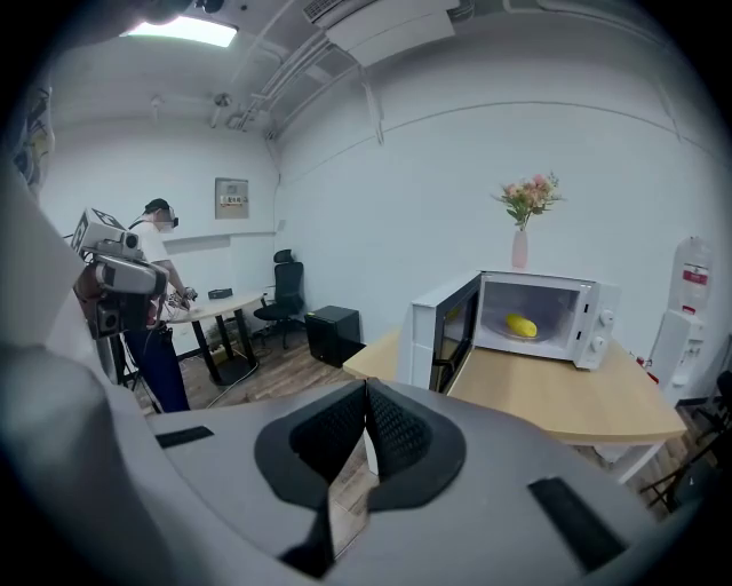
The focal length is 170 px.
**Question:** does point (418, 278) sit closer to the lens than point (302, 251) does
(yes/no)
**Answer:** Yes

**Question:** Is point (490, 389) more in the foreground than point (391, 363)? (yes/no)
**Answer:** Yes

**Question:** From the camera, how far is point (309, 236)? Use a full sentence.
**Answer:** In this image, the depth of point (309, 236) is roughly 76.9 inches.

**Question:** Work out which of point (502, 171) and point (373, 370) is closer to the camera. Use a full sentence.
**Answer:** Of point (502, 171) and point (373, 370), the one in front from the camera's view is point (373, 370).

